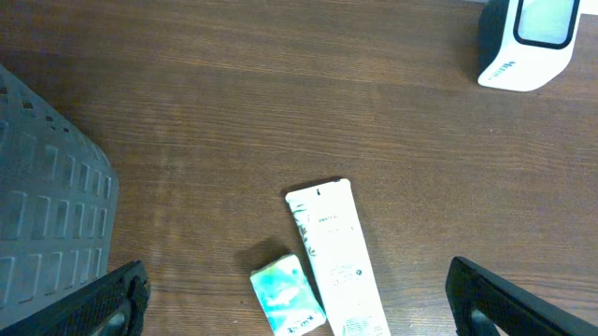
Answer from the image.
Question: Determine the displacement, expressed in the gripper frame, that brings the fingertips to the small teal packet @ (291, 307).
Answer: left: 8 millimetres, down: 185 millimetres and forward: 139 millimetres

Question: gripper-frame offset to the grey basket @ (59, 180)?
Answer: left: 172 millimetres, down: 30 millimetres and forward: 117 millimetres

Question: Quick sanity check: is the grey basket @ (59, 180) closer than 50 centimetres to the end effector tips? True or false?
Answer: true

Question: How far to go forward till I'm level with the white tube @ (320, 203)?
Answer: 213 millimetres

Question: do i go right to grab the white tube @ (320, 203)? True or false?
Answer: true

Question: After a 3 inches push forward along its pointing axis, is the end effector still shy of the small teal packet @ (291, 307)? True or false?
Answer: true

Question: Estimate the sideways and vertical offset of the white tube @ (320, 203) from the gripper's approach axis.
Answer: right: 22 millimetres and down: 110 millimetres

